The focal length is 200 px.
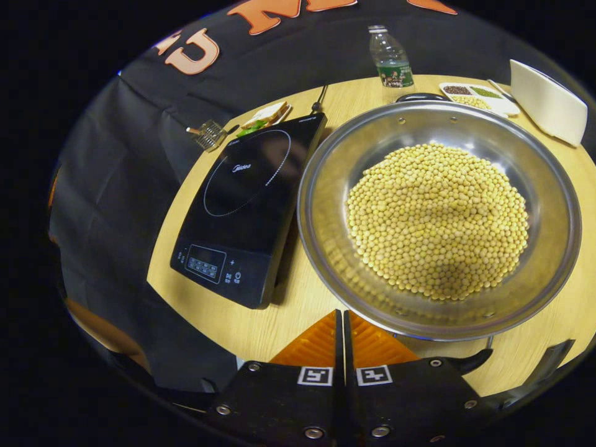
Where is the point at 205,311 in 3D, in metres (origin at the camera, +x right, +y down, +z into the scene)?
(-0.174, 0.172, 0.298)

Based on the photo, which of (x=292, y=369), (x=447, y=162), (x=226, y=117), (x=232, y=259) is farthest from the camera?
(x=226, y=117)

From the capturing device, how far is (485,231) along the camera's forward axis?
126mm

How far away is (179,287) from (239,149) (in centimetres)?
35.8

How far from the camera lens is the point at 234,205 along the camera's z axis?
28.5 cm

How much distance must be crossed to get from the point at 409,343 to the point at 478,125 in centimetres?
28.5

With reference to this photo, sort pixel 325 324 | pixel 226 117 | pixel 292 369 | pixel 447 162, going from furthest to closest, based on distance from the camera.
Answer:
pixel 226 117 > pixel 447 162 > pixel 325 324 > pixel 292 369

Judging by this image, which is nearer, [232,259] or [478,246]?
[478,246]

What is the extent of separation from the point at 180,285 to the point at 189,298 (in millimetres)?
58

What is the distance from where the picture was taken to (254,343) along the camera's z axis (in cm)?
22.7

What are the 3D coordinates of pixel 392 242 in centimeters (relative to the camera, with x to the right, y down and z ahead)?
(9.1, 2.1, 17.8)

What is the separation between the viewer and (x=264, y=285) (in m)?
0.20

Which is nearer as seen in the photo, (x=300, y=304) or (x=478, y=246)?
(x=478, y=246)

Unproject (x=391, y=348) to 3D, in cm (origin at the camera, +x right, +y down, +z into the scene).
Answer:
(4.4, 7.3, 7.4)

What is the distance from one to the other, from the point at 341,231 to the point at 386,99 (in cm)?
33.5

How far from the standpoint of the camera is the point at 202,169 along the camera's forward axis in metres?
0.59

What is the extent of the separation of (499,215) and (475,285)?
0.09 m

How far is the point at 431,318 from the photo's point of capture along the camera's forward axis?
11.0 centimetres

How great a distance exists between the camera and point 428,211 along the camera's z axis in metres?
0.17

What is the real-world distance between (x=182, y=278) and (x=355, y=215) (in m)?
0.39

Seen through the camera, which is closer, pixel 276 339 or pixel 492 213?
pixel 492 213

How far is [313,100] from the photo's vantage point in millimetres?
472

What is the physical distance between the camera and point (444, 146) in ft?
0.58
